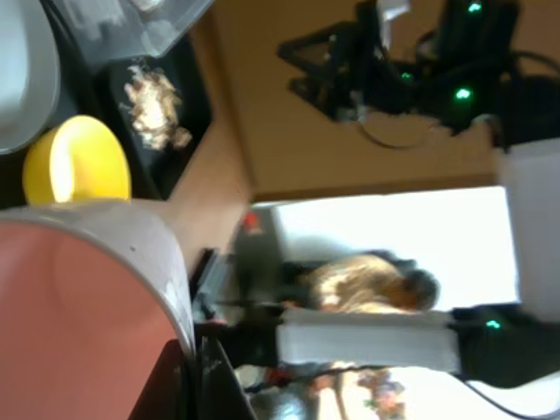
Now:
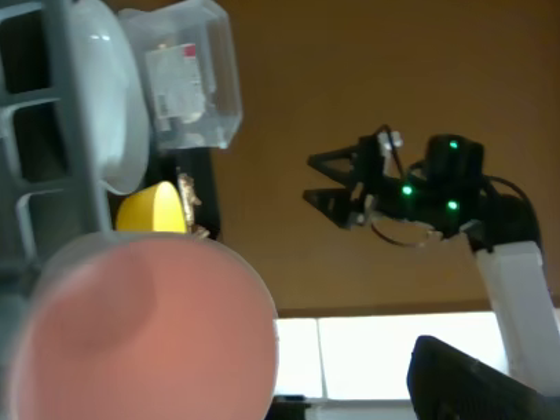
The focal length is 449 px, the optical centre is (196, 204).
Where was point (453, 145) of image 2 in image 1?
[475, 7]
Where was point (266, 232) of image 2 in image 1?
[283, 109]
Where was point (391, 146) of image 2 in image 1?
[393, 15]
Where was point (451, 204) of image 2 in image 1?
[461, 93]
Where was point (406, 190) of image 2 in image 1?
[405, 76]
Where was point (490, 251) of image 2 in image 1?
[506, 152]
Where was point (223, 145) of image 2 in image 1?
[155, 52]
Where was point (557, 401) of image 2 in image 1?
[558, 327]
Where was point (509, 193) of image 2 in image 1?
[543, 73]
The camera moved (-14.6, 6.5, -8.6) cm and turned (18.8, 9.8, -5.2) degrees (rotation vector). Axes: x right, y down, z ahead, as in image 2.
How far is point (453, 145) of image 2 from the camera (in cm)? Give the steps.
In image 1: (475, 7)
Lens distortion: small
Corrected for the turn = (475, 7) rotated by (-18.8, -9.8, 5.2) degrees = (370, 193)
Shift in x = 370 - 453 = -83 px
Pixels from centre = 370 - 196 = 174 px
Depth = (focal length * move right - pixels from centre * move ahead) / shift = (449 * (-14.6) - 174 * (-8.6)) / (-83) = (-6555.4 - (-1496.4)) / (-83) = -5059 / (-83) = 61.0 cm
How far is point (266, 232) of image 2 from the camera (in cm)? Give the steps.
In image 1: (283, 109)
Lens distortion: small
Corrected for the turn = (283, 109) rotated by (-18.8, -9.8, 5.2) degrees = (205, 263)
Shift in x = 205 - 266 = -61 px
Pixels from centre = 205 - 196 = 9 px
Depth = (focal length * move right - pixels from centre * move ahead) / shift = (449 * (-14.6) - 9 * (-8.6)) / (-61) = (-6555.4 - (-77.4)) / (-61) = -6478 / (-61) = 106.2 cm
